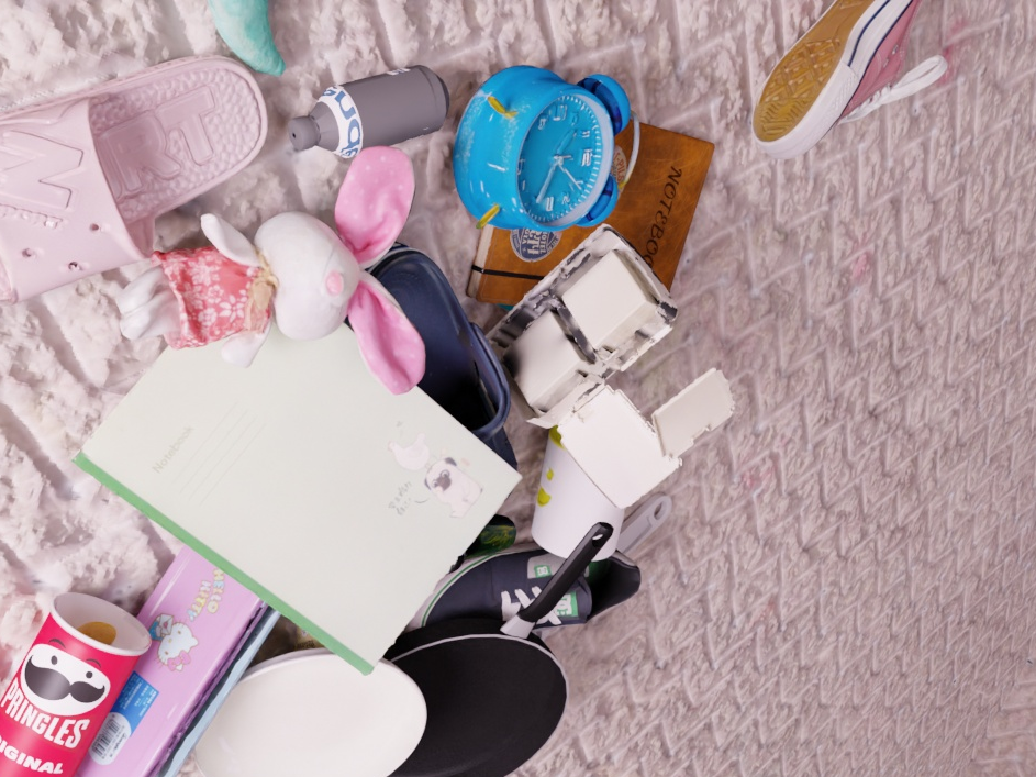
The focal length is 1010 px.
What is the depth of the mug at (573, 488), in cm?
91.3
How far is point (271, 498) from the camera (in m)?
0.68
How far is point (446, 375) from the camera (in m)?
0.71
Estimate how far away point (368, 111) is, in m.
0.63
